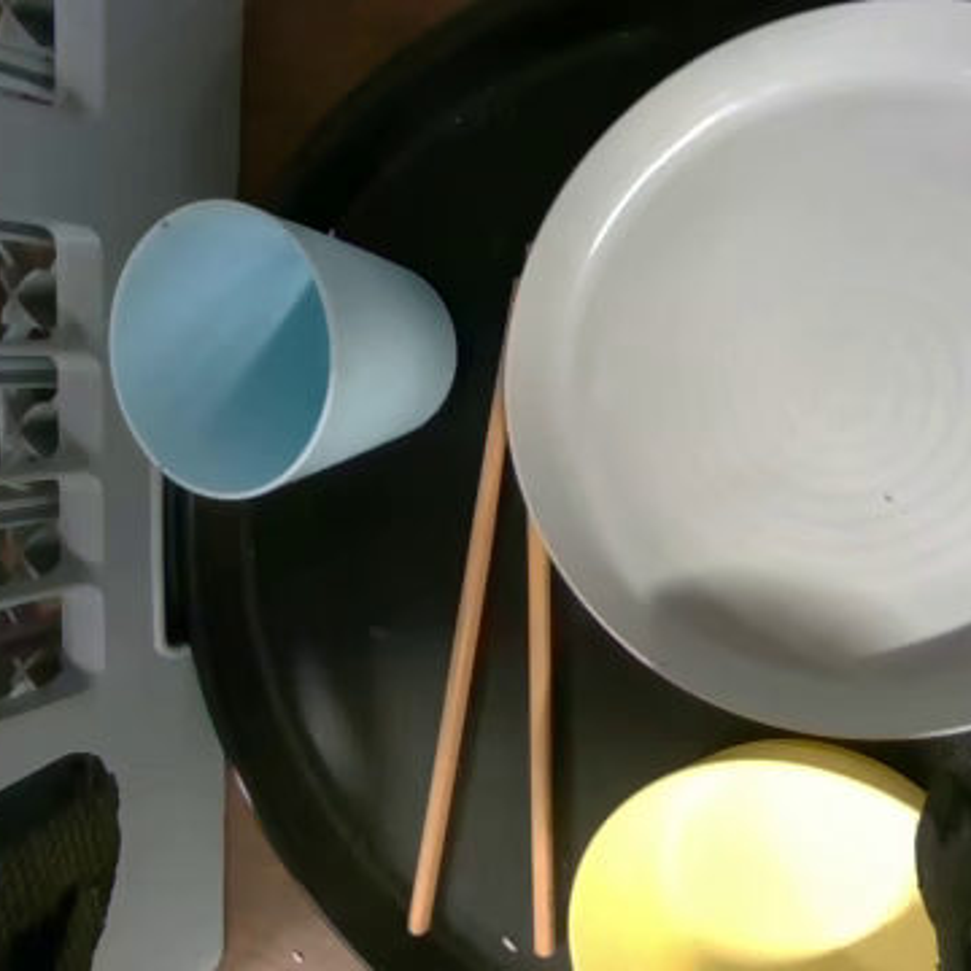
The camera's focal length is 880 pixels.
gap fingertips the cup = 8.3 inches
